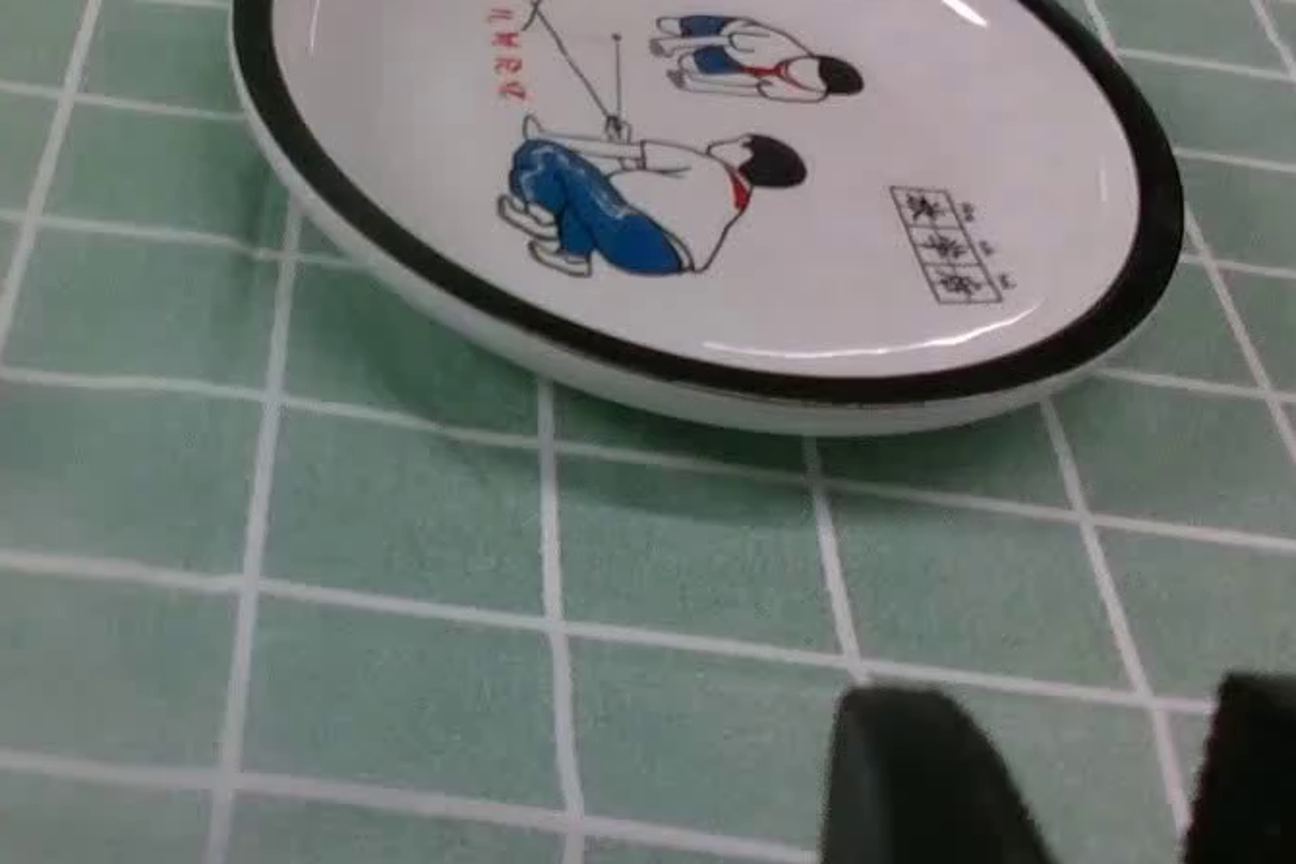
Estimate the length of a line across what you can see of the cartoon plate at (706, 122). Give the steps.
True size ~ 18.6 cm
Edge pixels: (232, 15), (1179, 251)
Apparent size = sqrt((1179 - 232)**2 + (251 - 15)**2) = 976 px
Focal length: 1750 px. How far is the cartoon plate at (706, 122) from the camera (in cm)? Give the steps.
Distance from the camera = focal length * true size / apparent size = 1750 * 18.6 / 976 = 33.4 cm
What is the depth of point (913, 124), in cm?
38.0
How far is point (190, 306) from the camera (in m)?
0.314
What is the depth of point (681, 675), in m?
0.272
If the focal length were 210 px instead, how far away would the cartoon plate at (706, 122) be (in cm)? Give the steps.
Distance from the camera = focal length * true size / apparent size = 210 * 18.6 / 976 = 4.0 cm
